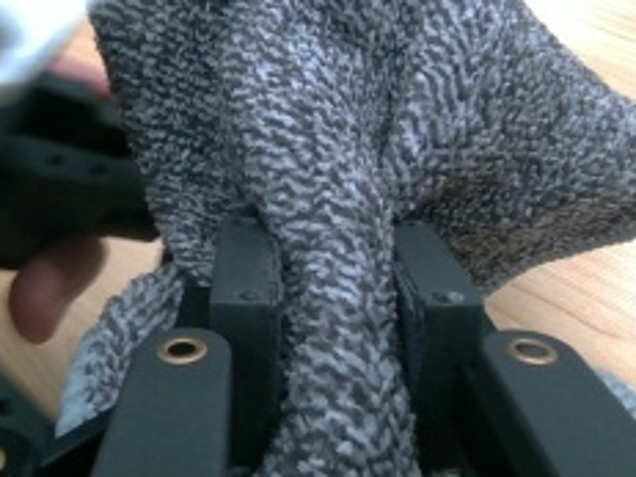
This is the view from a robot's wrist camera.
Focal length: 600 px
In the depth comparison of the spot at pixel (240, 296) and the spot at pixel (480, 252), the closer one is the spot at pixel (240, 296).
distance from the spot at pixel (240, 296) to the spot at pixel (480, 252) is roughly 0.052 meters
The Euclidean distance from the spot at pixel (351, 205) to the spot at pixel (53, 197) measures 0.079 meters.
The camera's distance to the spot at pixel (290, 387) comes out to 0.072 meters.
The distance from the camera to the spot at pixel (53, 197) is 0.127 meters.
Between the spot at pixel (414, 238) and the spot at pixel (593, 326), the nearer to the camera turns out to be the spot at pixel (414, 238).
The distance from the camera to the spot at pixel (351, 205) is 0.079 meters.
